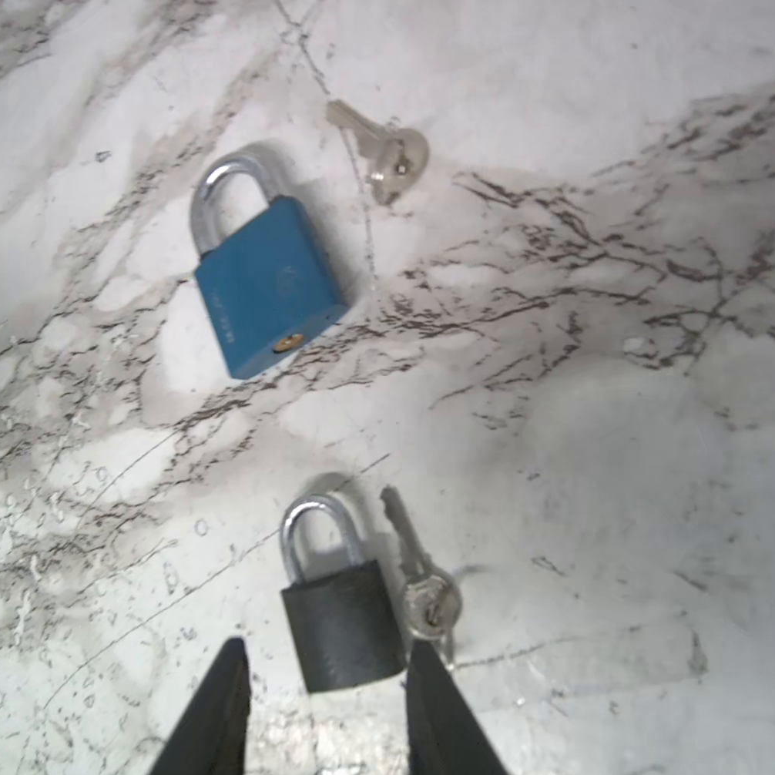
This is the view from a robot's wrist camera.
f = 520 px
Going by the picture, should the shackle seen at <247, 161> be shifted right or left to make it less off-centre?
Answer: right
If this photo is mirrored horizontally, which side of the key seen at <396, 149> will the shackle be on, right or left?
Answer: right
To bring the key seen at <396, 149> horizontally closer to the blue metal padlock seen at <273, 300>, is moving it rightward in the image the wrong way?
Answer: yes
